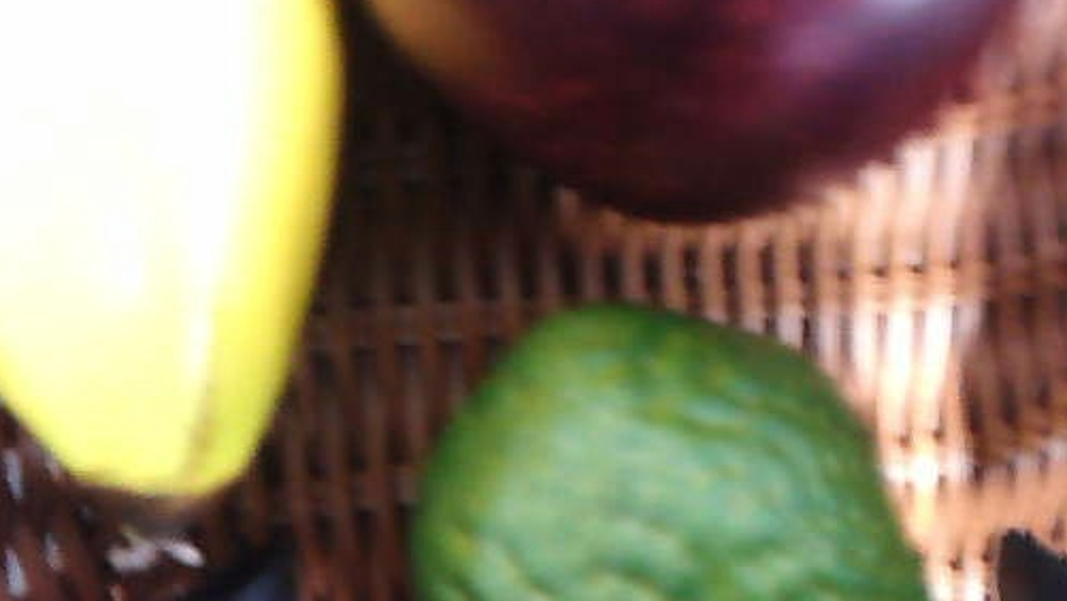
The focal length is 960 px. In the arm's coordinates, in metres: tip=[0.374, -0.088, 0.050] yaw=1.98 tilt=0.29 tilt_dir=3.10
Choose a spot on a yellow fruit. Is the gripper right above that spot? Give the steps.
Yellow fruit: pixel (130, 139)
Where the gripper would land: (656, 561)
Offset right in the image ≈ -0.050 m
Offset up in the image ≈ 0.050 m
Image right, in the arm's axes = (cos(yaw), sin(yaw)) = (cos(1.98), sin(1.98)) = (-0.398, 0.917)
Image up, in the arm's axes = (-sin(yaw), cos(yaw)) = (-0.917, -0.398)
Move = offset right · image right + offset up · image up = -0.050 · (-0.398, 0.917) + 0.050 · (-0.917, -0.398) = (-0.026, -0.066) m
New position = tip + move = (0.374, -0.088) + (-0.026, -0.066) = (0.348, -0.154) m
Distance to move = √((-0.026)² + (-0.066)²) = 0.071 m
Lined up (within 0.02 m)? 0.071 ≥ 0.02, so no
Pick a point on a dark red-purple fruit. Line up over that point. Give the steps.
Dark red-purple fruit: pixel (699, 1)
Where the gripper would land: (656, 561)
Offset right in the image ≈ -0.003 m
Offset up in the image ≈ 0.059 m
Image right, in the arm's axes = (cos(yaw), sin(yaw)) = (cos(1.98), sin(1.98)) = (-0.398, 0.917)
Image up, in the arm's axes = (-sin(yaw), cos(yaw)) = (-0.917, -0.398)
Move = offset right · image right + offset up · image up = -0.003 · (-0.398, 0.917) + 0.059 · (-0.917, -0.398) = (-0.053, -0.026) m
New position = tip + move = (0.374, -0.088) + (-0.053, -0.026) = (0.321, -0.114) m
Distance to move = √((-0.053)² + (-0.026)²) = 0.059 m
Lined up before moving (within 0.02 m)? 0.059 ≥ 0.02, so no
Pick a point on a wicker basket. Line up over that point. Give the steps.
Wicker basket: pixel (1059, 244)
Where the gripper would land: (656, 561)
Offset right in the image ≈ 0.060 m
Offset up in the image ≈ 0.040 m
Image right, in the arm's axes = (cos(yaw), sin(yaw)) = (cos(1.98), sin(1.98)) = (-0.398, 0.917)
Image up, in the arm's axes = (-sin(yaw), cos(yaw)) = (-0.917, -0.398)
Move = offset right · image right + offset up · image up = 0.060 · (-0.398, 0.917) + 0.040 · (-0.917, -0.398) = (-0.061, 0.039) m
New position = tip + move = (0.374, -0.088) + (-0.061, 0.039) = (0.313, -0.049) m
Distance to move = √((-0.061)² + 0.039²) = 0.072 m
Lined up before moving (within 0.02 m)? 0.072 ≥ 0.02, so no
